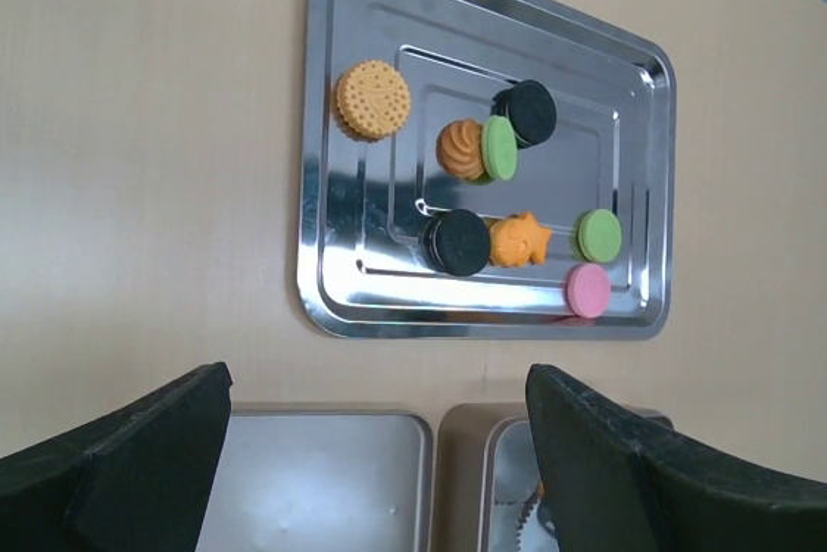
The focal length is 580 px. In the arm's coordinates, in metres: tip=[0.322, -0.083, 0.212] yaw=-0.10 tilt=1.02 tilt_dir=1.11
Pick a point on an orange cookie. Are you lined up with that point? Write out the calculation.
Orange cookie: pixel (374, 100)
Going straight down, the gripper lands at: (212, 353)
Error right in the picture ≈ 0.093 m
Error up in the picture ≈ 0.156 m
Picture right, in the arm's axes = (cos(yaw), sin(yaw)) = (cos(-0.10), sin(-0.10)) = (0.995, -0.100)
Picture up, in the arm's axes = (-sin(yaw), cos(yaw)) = (0.100, 0.995)
Move = error right · picture right + error up · picture up = 0.093 · (0.995, -0.100) + 0.156 · (0.100, 0.995) = (0.108, 0.146) m
Target = tip + move = (0.322, -0.083) + (0.108, 0.146) = (0.430, 0.063) m
Length of the move = √(0.108² + 0.146²) = 0.182 m
Lined up (within 0.02 m)? 0.182 ≥ 0.02, so no
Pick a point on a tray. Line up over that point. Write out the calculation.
Tray: pixel (465, 34)
Going straight down, the gripper lands at: (212, 353)
Error right in the picture ≈ 0.171 m
Error up in the picture ≈ 0.223 m
Picture right, in the arm's axes = (cos(yaw), sin(yaw)) = (cos(-0.10), sin(-0.10)) = (0.995, -0.100)
Picture up, in the arm's axes = (-sin(yaw), cos(yaw)) = (0.100, 0.995)
Move = error right · picture right + error up · picture up = 0.171 · (0.995, -0.100) + 0.223 · (0.100, 0.995) = (0.192, 0.205) m
Target = tip + move = (0.322, -0.083) + (0.192, 0.205) = (0.514, 0.122) m
Length of the move = √(0.192² + 0.205²) = 0.281 m
Already lined up (within 0.02 m)? 0.281 ≥ 0.02, so no
